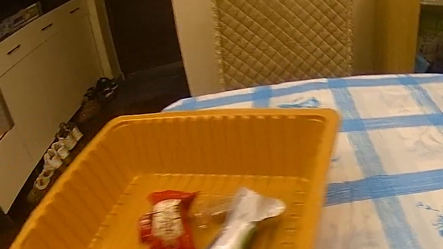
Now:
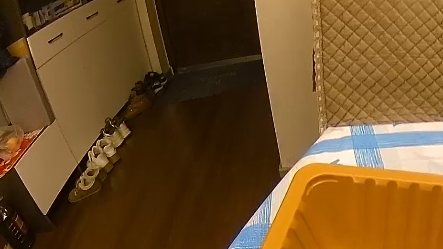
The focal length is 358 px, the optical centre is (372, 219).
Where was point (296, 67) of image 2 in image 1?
[211, 64]
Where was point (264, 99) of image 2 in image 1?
hidden
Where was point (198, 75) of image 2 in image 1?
[145, 79]
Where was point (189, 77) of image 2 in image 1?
[137, 81]
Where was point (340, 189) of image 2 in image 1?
[131, 129]
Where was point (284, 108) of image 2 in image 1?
hidden
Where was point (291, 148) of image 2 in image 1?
hidden
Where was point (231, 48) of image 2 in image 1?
[176, 52]
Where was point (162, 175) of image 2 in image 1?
hidden
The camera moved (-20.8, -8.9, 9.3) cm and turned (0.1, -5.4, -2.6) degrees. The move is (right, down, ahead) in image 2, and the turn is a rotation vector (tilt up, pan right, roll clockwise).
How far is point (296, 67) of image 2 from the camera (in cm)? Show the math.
Same point in image 1: (211, 64)
Lens distortion: too large to triangulate
Depth ≈ 110.4 cm
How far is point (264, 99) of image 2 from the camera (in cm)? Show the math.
Same point in image 1: hidden, so can't triangulate
Depth ≈ 202.1 cm
